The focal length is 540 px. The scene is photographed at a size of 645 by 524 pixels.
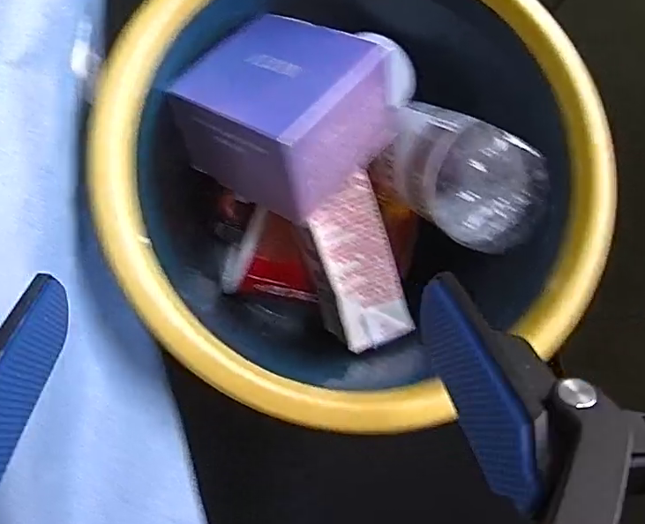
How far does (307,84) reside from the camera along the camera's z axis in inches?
8.70

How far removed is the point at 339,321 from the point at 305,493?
0.594 meters

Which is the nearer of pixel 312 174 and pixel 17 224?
pixel 17 224

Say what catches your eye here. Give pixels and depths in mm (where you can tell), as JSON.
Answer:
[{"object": "clear plastic bottle", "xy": [478, 175]}, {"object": "purple cardboard box", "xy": [275, 113], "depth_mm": 215}]

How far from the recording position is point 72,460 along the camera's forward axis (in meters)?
0.168

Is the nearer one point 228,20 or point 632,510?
point 228,20

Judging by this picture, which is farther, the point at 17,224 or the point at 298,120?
the point at 298,120

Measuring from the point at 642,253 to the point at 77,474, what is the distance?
0.634 meters

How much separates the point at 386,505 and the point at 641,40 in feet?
2.422

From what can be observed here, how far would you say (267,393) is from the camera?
0.648ft

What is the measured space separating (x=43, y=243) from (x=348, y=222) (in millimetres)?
161

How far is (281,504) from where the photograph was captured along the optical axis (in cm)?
79.3

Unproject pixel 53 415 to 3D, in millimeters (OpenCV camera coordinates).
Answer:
(-88, 56, 164)

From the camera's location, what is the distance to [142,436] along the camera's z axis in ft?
0.639

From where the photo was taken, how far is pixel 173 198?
0.274 m

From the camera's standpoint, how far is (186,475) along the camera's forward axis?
7.85 inches

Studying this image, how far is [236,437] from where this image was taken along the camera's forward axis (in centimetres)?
79.7

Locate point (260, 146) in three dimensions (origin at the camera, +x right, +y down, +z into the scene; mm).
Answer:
(-25, -47, 218)
